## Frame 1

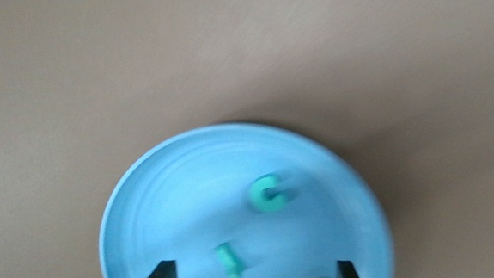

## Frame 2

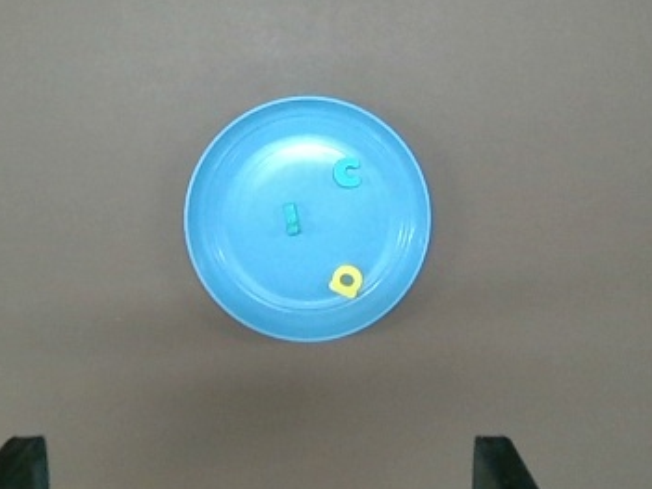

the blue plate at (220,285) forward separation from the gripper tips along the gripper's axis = 41.8 cm
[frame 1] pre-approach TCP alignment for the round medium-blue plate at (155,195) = left: 7.6 cm, then up: 2.1 cm
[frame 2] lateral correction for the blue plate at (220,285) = left: 6.2 cm
